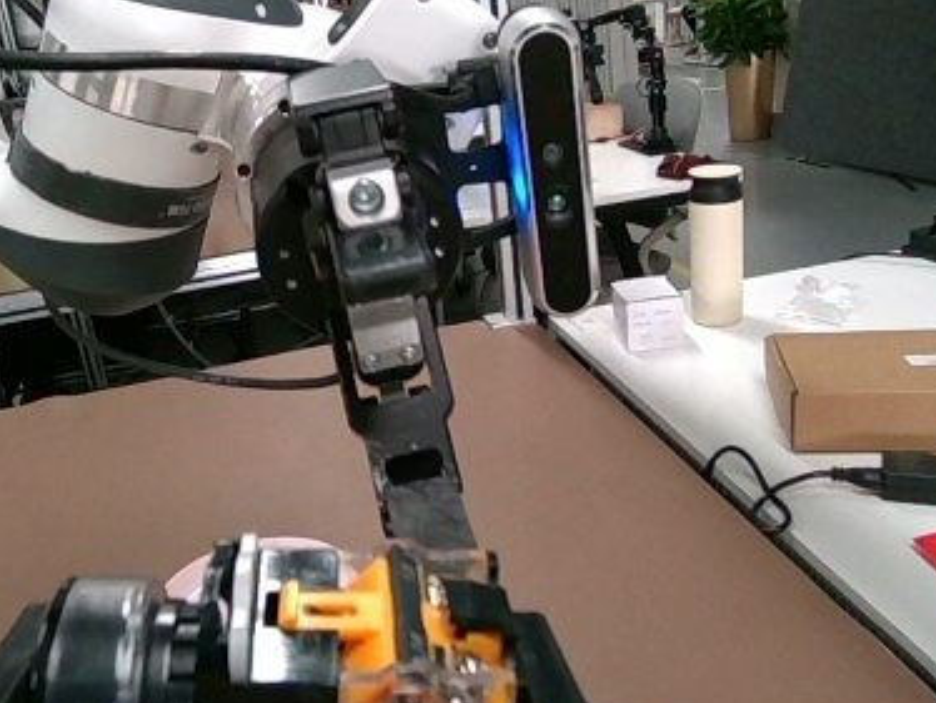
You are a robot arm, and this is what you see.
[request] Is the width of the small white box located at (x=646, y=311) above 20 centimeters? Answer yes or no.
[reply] no
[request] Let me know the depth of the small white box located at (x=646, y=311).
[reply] 126.9 centimeters
